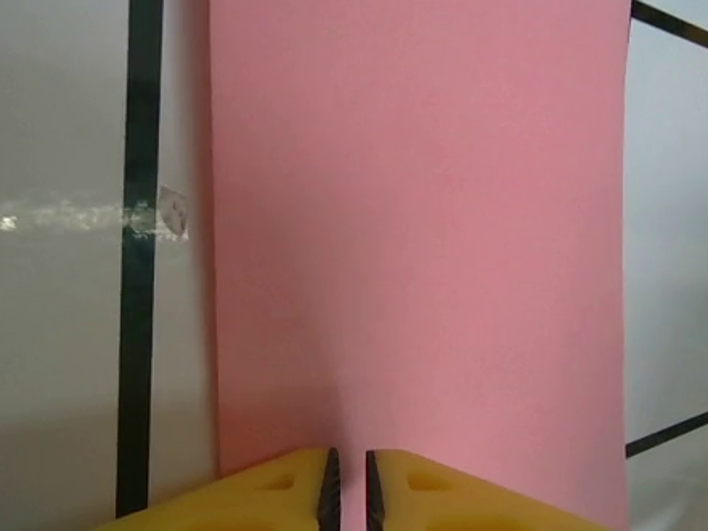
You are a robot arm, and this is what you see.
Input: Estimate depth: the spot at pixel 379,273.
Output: about 9.7 centimeters
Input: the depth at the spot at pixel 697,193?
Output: about 15.9 centimeters
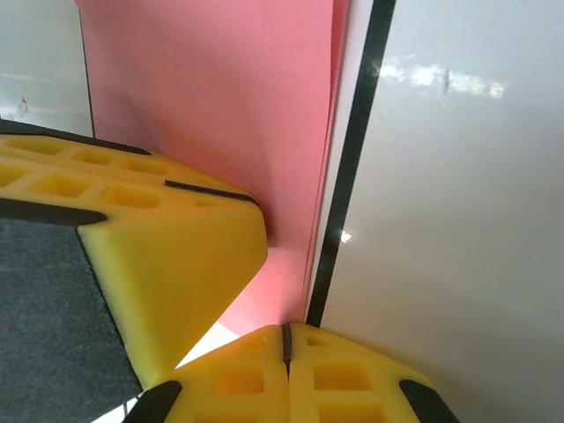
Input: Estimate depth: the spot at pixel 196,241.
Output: about 6.7 centimeters
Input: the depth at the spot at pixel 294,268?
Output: about 8.6 centimeters
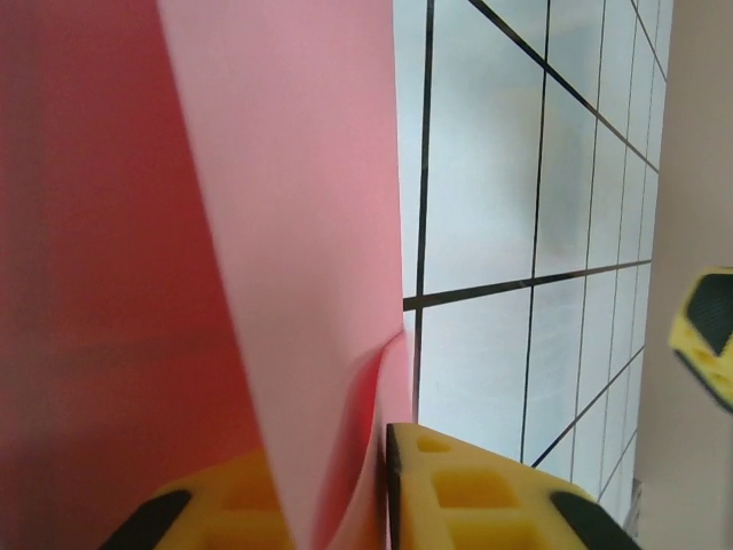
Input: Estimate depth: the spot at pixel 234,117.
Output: about 8.1 centimeters
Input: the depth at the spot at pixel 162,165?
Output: about 7.3 centimeters
